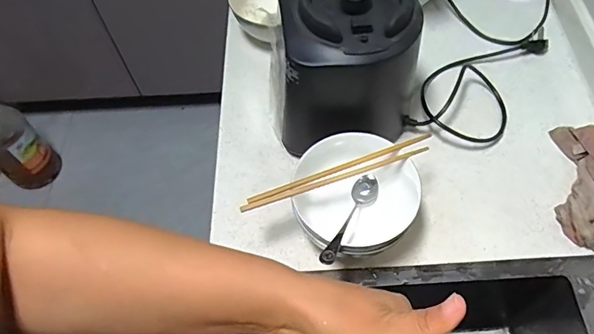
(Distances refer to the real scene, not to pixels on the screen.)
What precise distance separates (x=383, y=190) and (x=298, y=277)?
0.284 m

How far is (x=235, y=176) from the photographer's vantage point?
640mm

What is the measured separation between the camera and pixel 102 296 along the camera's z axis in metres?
0.284

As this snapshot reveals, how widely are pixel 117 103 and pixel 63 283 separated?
154.4cm

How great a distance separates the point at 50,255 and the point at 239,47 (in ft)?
1.799

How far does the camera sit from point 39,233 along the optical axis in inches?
11.75

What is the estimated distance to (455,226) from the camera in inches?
22.53

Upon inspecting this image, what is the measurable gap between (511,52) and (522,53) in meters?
0.018

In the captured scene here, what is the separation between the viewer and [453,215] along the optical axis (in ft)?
1.903

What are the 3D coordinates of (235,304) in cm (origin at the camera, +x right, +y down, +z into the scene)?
(-3.8, 8.6, 28.8)

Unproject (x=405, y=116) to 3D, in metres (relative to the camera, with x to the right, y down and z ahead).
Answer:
(0.153, -0.070, 0.634)

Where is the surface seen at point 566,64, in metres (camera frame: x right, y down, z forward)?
(0.438, -0.167, 0.716)

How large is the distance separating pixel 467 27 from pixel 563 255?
0.421 meters

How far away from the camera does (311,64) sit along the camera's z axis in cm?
50.0

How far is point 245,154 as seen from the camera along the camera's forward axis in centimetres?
65.6

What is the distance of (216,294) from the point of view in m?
0.286

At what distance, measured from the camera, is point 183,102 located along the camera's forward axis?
167.1 centimetres

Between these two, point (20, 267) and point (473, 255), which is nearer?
point (20, 267)

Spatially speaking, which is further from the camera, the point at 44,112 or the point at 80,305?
the point at 44,112

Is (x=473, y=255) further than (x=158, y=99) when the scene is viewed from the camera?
No

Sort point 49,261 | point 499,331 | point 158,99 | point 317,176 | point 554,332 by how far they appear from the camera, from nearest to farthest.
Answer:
1. point 49,261
2. point 317,176
3. point 554,332
4. point 499,331
5. point 158,99

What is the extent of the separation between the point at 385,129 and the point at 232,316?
398 mm

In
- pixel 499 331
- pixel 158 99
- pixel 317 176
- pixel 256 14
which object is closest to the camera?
pixel 317 176
